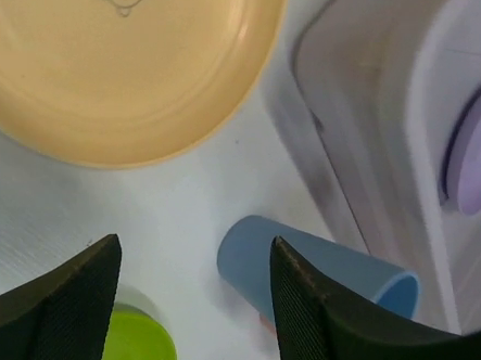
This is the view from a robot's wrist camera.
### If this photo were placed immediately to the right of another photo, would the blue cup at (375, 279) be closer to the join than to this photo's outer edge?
No.

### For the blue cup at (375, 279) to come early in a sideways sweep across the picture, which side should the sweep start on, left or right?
Right.

